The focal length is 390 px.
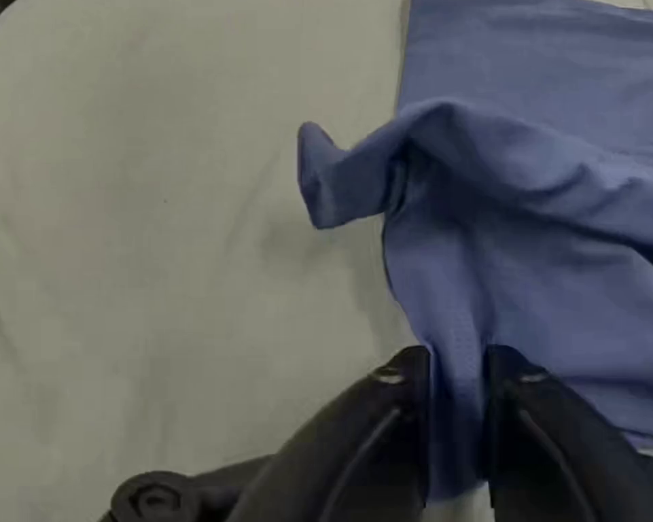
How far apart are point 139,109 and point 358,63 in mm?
128

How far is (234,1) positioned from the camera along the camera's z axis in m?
0.234

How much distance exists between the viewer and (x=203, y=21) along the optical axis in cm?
23.0

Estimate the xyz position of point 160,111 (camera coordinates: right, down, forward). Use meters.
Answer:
(-0.096, -0.075, 0.195)

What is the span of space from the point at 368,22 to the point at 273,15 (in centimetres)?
6.5

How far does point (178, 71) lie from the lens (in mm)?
208

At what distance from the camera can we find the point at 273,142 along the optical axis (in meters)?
0.169

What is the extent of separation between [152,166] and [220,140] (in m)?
0.038

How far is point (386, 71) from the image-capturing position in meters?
0.175

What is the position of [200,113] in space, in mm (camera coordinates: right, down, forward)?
(-68, -70, 187)

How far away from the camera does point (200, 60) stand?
0.683 feet

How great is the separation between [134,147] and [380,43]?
0.469ft

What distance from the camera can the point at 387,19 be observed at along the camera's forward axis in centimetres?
19.3

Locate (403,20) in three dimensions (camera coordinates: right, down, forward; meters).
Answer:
(0.038, -0.139, 0.191)

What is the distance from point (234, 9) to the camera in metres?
0.229

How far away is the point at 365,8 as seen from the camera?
0.202 meters
